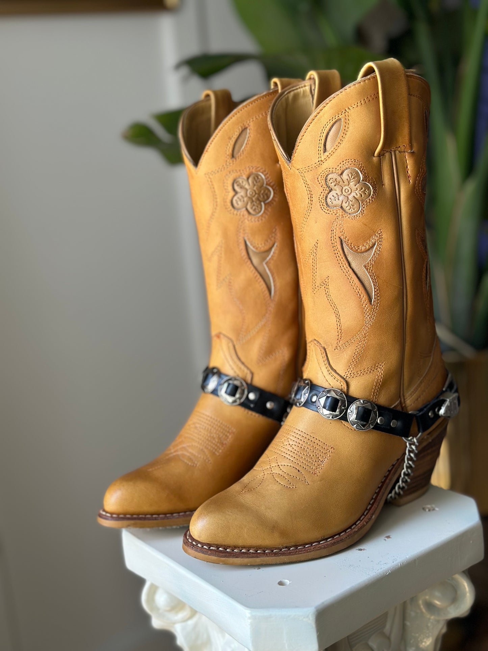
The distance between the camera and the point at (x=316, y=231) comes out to 76.0 cm.
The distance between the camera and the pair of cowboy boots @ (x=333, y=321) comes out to 77.1 cm.
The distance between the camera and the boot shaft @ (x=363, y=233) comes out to 74.6 cm.
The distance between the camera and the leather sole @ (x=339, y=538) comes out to 74.5 cm.
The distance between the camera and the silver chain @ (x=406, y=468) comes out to 79.2 cm.
